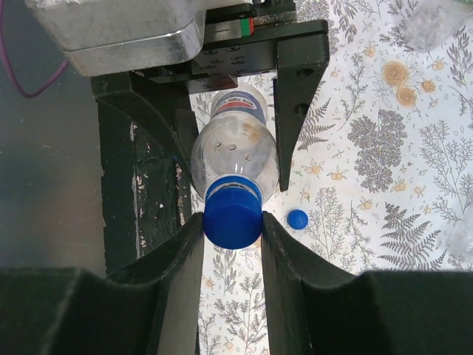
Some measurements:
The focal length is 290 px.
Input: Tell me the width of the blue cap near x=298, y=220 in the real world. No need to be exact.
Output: 3 centimetres
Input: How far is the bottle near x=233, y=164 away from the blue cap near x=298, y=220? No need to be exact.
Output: 29 centimetres
